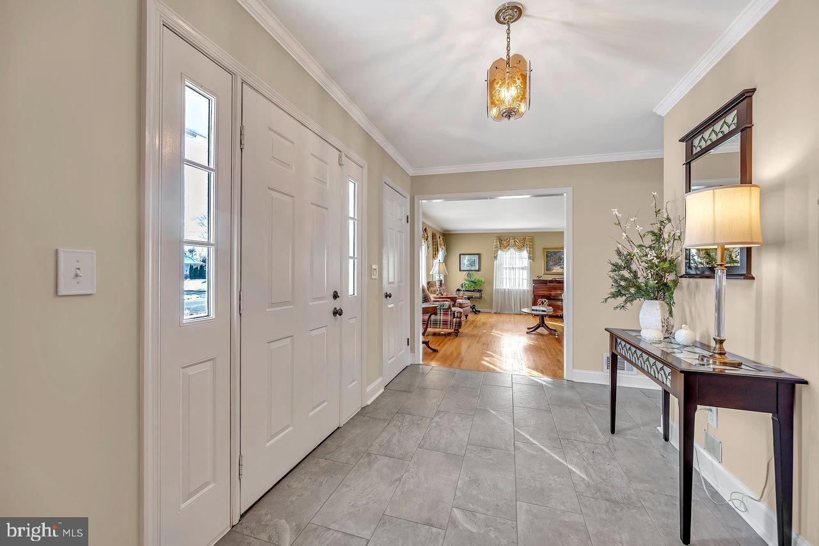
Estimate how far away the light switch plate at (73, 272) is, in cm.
91.0
